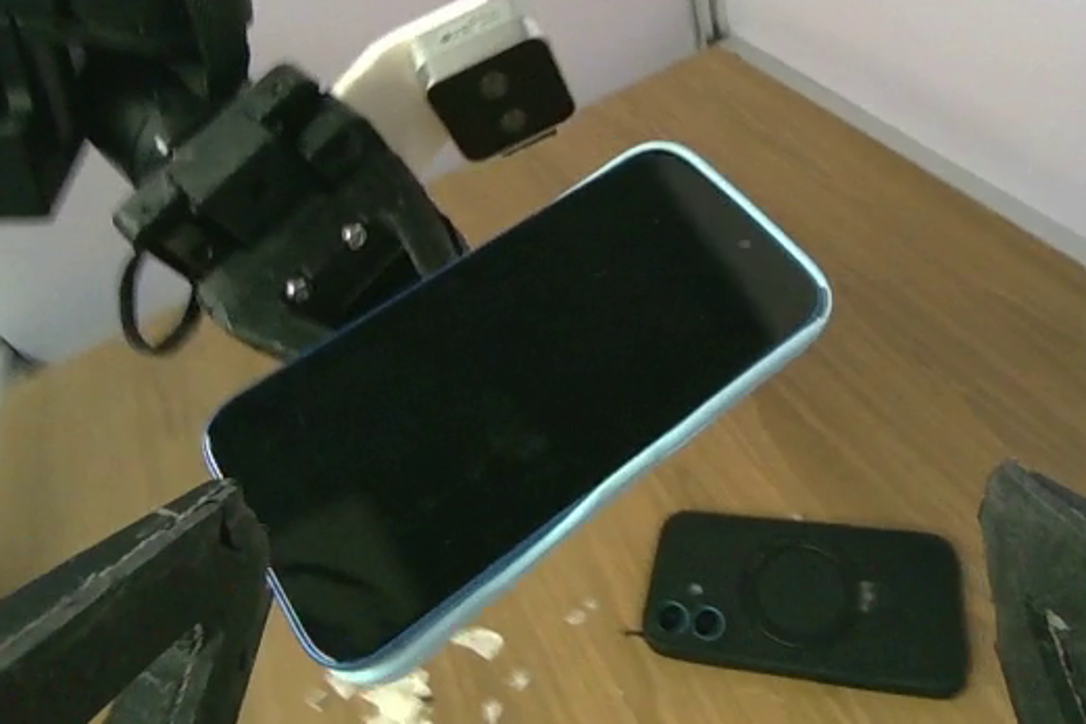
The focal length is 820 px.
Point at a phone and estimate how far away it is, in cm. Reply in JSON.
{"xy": [430, 449], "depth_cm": 18.6}
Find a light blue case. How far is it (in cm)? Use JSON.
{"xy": [420, 641], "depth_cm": 16.7}
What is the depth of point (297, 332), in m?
0.21
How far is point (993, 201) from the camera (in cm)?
58.8
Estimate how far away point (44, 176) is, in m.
0.26
